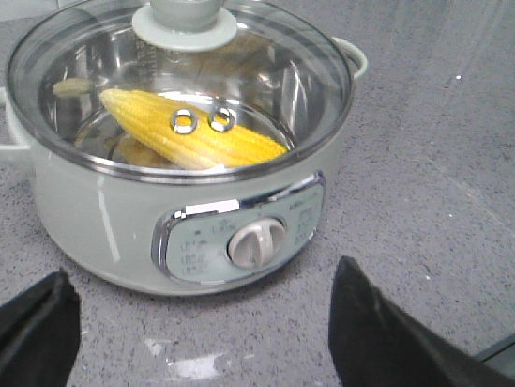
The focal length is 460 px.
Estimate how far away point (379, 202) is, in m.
0.435
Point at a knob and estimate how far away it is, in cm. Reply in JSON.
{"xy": [257, 243], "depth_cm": 27.9}
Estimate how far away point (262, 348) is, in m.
0.328
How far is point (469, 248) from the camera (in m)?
0.402
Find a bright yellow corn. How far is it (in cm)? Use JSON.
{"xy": [143, 113], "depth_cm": 36.8}
